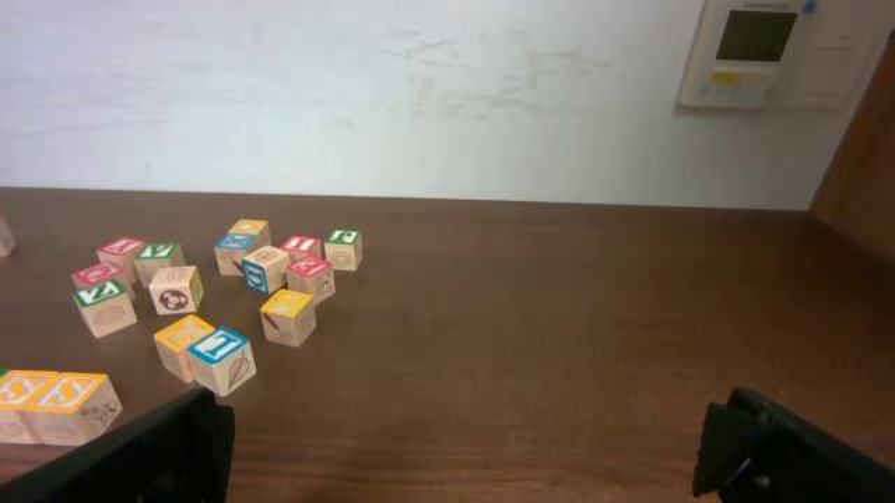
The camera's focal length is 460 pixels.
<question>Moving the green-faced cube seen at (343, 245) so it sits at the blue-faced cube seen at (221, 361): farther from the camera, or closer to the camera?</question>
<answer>closer</answer>
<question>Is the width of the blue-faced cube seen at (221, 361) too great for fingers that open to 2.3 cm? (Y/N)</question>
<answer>Y</answer>
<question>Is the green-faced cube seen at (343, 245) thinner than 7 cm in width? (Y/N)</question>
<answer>Y</answer>
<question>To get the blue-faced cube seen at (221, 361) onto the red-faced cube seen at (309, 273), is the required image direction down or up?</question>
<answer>up</answer>
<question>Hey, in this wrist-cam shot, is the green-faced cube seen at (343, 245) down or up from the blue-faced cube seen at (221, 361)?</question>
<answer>up</answer>
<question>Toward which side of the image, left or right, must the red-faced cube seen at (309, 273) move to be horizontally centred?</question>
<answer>right</answer>
